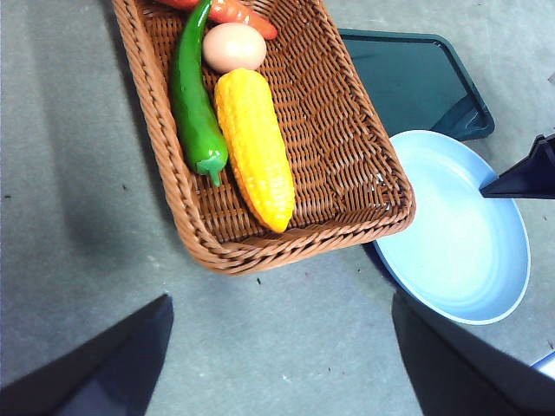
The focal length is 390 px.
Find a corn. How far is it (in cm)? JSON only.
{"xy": [247, 119], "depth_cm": 30.4}
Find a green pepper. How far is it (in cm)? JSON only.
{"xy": [201, 138], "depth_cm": 29.4}
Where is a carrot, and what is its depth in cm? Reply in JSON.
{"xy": [239, 16], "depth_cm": 36.8}
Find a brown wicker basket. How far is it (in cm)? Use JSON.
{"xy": [355, 198], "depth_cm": 35.6}
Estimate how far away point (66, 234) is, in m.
0.28
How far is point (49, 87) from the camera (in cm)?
31.7
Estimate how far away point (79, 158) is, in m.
0.30
